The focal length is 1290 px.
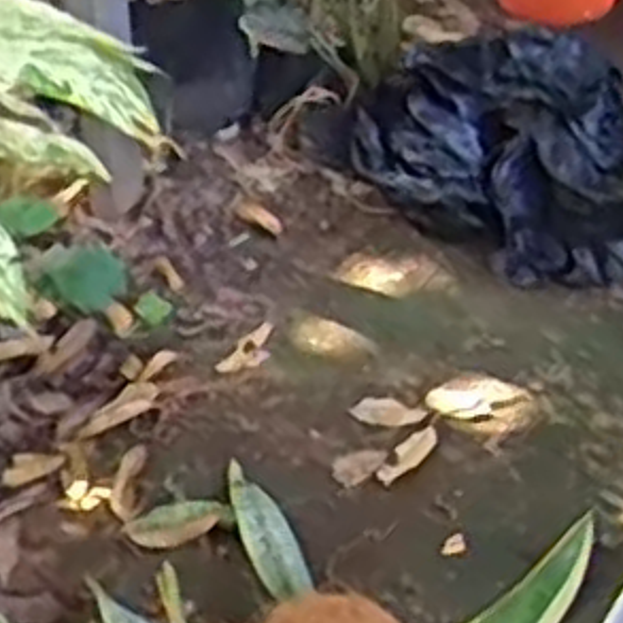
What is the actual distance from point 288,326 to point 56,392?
25.5 cm

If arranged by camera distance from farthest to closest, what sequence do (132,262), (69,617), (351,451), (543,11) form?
(543,11) → (132,262) → (351,451) → (69,617)

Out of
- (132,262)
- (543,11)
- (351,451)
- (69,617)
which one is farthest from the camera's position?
(543,11)

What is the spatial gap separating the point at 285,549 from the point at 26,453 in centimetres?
31.2

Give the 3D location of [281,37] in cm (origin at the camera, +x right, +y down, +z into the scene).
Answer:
(-3.7, -34.3, 160.0)

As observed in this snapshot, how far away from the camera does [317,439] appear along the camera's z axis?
126.5cm

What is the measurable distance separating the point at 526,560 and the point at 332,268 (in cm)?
48.0

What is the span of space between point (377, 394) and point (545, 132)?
0.44 m

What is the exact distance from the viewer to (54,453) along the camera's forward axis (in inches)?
50.08

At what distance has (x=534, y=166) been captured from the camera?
4.784 feet

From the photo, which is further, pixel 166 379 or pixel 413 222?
pixel 413 222

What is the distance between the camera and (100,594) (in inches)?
43.29

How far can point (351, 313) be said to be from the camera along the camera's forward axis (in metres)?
1.42

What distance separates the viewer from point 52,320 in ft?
4.60

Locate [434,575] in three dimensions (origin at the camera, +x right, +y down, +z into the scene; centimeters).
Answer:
(10.7, 22.7, 112.5)

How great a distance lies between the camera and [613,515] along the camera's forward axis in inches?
45.15

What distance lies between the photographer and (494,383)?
4.289 ft

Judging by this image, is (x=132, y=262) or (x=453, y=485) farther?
(x=132, y=262)

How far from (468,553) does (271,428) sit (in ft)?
0.81

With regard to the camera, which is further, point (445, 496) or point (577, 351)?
point (577, 351)

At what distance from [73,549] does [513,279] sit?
0.57 meters

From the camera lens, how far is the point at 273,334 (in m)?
1.40

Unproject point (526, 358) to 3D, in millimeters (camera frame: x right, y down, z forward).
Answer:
(224, 49, 1341)
